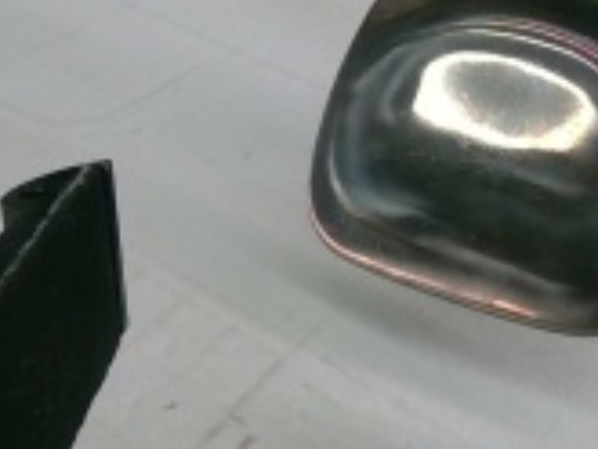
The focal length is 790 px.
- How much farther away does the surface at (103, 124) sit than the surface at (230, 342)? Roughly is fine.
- 3 in
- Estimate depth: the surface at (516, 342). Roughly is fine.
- 10 in
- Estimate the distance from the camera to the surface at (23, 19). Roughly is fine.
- 15 in
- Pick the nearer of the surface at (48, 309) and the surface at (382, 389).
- the surface at (48, 309)
